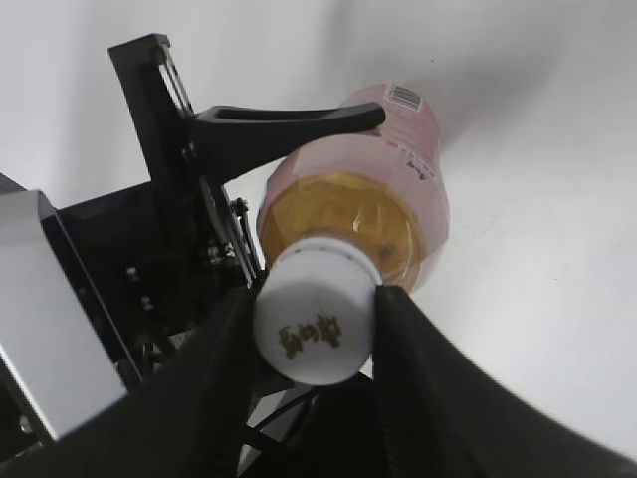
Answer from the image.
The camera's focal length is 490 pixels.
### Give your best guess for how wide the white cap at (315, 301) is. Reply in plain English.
To fit around the white cap at (315, 301), the fingers should spread 24 millimetres.

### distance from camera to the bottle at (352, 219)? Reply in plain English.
Looking through the camera, the bottle at (352, 219) is about 130 millimetres away.

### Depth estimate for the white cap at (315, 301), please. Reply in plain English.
The white cap at (315, 301) lies at roughly 95 millimetres from the camera.

